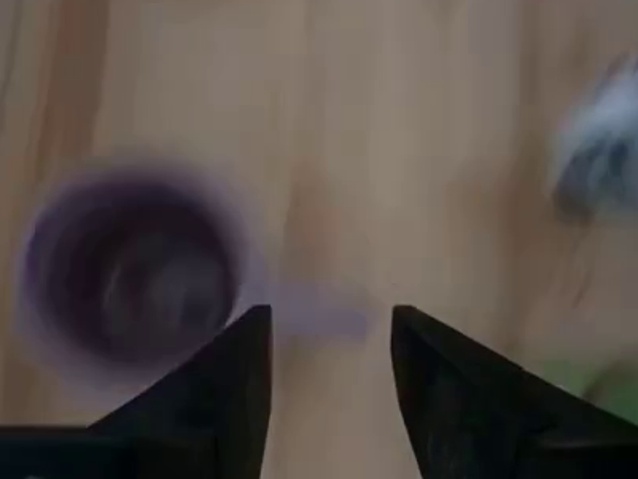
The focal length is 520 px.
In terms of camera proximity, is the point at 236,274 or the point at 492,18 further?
the point at 492,18

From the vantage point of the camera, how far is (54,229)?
190 mm

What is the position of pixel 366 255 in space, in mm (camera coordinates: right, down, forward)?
(26, 9, 292)

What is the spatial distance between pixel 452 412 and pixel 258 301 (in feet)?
0.68

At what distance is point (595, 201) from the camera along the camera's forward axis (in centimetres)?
32.4

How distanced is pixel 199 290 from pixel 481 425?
0.22m

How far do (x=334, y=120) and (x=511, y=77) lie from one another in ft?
0.39

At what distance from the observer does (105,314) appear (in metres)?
0.26

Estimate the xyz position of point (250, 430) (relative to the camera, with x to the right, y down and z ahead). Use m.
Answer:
(-0.011, 0.030, 0.079)

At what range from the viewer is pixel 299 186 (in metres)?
0.29

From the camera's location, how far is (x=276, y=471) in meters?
0.27

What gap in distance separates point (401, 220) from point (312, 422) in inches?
4.82

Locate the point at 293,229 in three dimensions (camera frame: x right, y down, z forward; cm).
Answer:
(-1.5, -0.5, 28.6)

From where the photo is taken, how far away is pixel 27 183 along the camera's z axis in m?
0.26

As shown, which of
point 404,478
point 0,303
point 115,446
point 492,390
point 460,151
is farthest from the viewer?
point 460,151

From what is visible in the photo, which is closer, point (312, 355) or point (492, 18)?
point (312, 355)

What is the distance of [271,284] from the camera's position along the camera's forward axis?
280 mm

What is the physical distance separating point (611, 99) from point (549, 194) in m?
0.09

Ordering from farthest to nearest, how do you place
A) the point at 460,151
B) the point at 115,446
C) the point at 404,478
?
1. the point at 460,151
2. the point at 404,478
3. the point at 115,446

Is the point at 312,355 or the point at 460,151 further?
the point at 460,151

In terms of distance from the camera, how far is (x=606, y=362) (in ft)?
1.02

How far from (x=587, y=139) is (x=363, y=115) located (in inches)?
4.73

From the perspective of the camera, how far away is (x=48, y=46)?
0.28m
